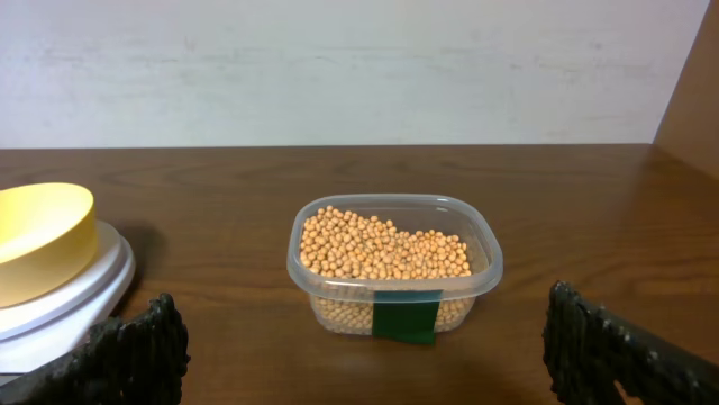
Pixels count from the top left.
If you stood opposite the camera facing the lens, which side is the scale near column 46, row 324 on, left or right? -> Right
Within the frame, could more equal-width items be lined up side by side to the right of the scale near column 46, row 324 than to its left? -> Yes
